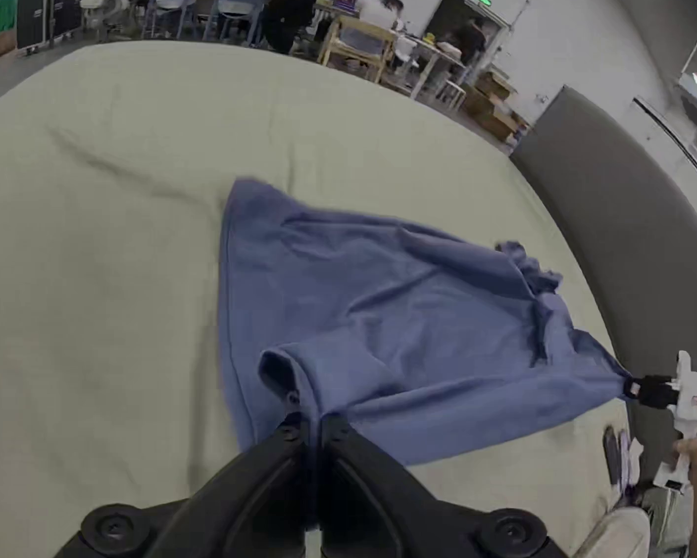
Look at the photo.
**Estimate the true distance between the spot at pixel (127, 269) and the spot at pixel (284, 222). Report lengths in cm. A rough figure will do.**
The distance is about 19 cm.

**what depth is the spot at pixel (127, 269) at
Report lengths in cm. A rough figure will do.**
It's roughly 22 cm from the lens.

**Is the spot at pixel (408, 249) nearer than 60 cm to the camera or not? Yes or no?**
Yes.

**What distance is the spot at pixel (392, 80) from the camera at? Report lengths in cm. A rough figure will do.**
Somewhere near 325 cm.

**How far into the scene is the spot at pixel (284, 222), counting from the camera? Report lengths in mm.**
The spot at pixel (284, 222) sits about 328 mm away.

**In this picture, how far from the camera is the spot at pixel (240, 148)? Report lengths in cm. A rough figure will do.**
Roughly 39 cm.

